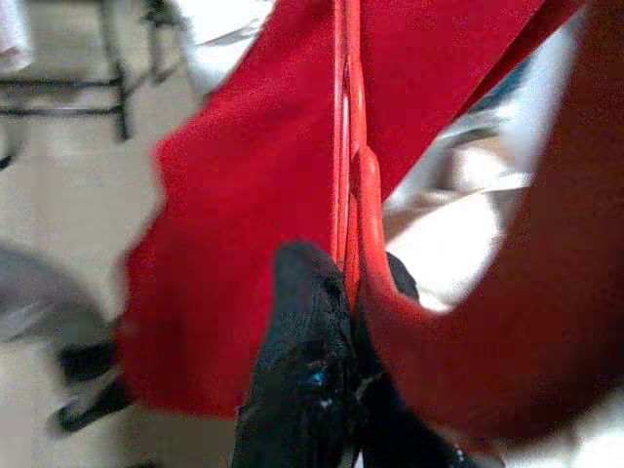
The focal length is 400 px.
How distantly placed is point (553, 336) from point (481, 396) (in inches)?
0.55

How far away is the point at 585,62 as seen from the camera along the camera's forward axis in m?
0.043

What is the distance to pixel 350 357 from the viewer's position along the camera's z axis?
0.066 metres

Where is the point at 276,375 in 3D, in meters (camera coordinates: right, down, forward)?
(-0.005, 0.022, 0.060)

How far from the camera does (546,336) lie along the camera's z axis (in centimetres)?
4.6

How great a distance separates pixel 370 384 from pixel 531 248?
35mm

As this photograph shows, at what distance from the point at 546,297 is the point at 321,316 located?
0.034 m

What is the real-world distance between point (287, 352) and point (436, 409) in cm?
2.4

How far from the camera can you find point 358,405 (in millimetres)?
64

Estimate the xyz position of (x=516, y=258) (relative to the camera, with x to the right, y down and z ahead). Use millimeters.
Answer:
(27, 4, 52)

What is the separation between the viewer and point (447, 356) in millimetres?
59

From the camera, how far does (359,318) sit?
0.241 ft

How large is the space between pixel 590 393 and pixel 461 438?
0.022 m

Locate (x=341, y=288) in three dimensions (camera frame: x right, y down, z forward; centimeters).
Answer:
(0.6, 1.1, 7.3)

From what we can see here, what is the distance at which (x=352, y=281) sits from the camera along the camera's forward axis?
84mm

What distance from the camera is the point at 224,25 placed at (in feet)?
1.360

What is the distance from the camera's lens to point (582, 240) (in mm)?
43
